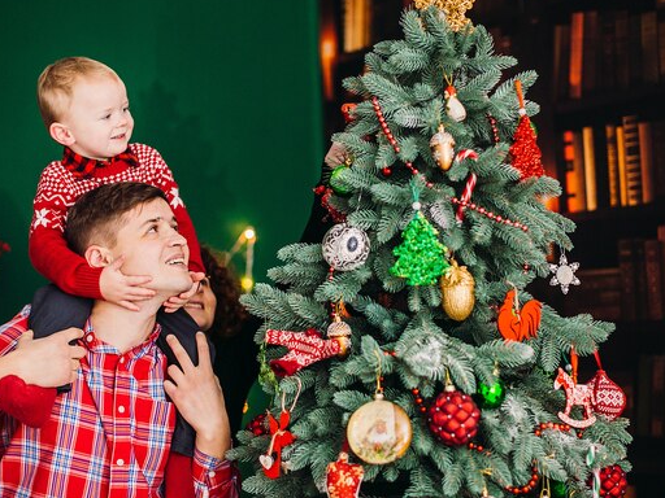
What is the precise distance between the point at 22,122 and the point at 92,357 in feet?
3.94

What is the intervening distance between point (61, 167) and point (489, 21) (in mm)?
1706

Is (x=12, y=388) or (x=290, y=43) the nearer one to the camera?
(x=12, y=388)

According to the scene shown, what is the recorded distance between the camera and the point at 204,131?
2.99 metres

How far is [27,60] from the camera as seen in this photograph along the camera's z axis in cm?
264

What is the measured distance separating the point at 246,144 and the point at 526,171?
5.82 feet

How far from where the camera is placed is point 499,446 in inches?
52.5

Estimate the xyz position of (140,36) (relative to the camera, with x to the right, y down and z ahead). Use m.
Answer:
(-0.66, -0.73, 2.84)

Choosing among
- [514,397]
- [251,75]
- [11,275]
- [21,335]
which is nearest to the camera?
[514,397]

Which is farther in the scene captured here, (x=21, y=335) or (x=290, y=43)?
(x=290, y=43)

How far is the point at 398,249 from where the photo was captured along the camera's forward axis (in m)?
1.39

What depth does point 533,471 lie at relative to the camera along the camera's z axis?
4.63ft

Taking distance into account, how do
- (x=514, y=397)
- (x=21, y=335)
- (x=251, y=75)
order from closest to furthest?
(x=514, y=397), (x=21, y=335), (x=251, y=75)

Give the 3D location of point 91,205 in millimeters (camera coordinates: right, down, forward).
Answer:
(-517, -93, 1766)

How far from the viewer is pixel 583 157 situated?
2.78 metres

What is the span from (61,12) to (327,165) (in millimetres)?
1382

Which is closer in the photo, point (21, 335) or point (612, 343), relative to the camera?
point (21, 335)

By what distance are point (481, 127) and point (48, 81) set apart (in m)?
0.99

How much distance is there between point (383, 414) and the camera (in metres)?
1.31

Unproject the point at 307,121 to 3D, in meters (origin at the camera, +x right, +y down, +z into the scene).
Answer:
(-0.10, -0.51, 3.33)

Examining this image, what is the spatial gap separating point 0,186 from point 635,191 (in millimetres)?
2026

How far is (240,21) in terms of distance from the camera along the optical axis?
315 cm

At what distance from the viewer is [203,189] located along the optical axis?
2.95 meters
